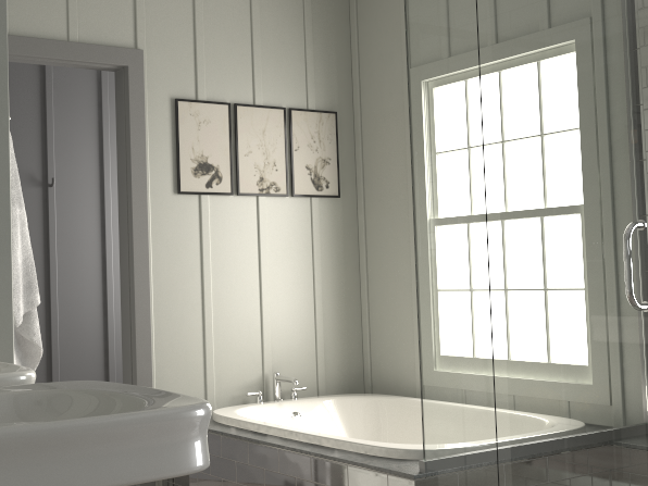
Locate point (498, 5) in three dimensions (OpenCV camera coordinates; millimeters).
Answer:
(509, -699, 2903)

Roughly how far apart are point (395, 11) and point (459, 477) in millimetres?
2750

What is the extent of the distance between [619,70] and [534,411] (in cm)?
97

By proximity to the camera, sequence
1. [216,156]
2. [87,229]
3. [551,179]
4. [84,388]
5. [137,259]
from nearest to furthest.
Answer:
[84,388]
[551,179]
[137,259]
[216,156]
[87,229]

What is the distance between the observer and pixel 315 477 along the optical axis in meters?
3.52

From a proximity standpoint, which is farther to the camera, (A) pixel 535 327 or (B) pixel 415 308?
(B) pixel 415 308

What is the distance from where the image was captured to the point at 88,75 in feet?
18.7

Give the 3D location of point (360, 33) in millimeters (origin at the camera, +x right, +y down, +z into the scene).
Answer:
(193, -1132, 5230)

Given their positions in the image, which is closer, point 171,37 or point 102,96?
point 171,37

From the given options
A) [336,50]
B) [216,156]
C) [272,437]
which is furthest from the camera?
[336,50]

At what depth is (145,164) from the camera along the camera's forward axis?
4430mm

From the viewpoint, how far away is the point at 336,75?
17.1 ft

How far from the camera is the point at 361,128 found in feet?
17.2

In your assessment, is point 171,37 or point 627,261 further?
point 171,37

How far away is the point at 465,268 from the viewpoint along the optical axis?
3.01 meters

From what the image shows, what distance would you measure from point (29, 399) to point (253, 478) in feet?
6.89

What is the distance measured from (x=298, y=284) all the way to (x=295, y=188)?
49cm

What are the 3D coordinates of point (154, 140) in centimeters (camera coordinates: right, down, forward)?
(-80, -48, 449)

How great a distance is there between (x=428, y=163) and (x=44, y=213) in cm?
307

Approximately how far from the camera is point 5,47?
3.01 metres

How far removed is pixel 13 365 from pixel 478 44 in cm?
166

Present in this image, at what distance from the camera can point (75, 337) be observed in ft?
18.3

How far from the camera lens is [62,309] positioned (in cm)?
553
